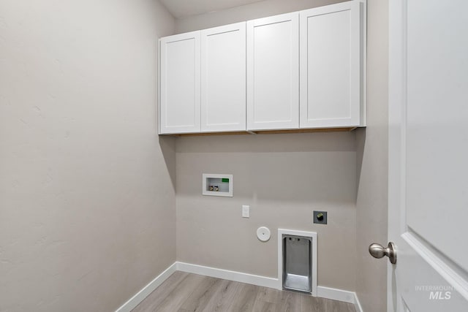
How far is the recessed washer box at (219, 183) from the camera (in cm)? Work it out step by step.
Edge pixels: (202, 185), (232, 185)
Physical size ≈ 30.8 cm
Size in pixels = 232 − 202 = 30 px
Focal length ≈ 220 px
Distance from the camera = focal length × physical size ÷ size in pixels = 220 × 30.8 ÷ 30 = 225.9 cm
